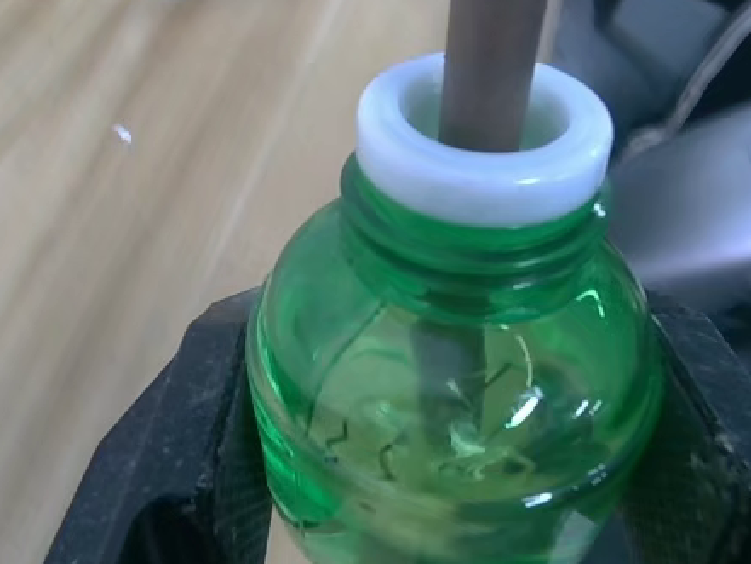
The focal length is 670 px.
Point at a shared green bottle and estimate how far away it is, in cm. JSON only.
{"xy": [457, 368], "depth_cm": 6.2}
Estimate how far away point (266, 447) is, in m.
0.070
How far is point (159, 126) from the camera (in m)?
0.259
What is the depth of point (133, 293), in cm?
22.7
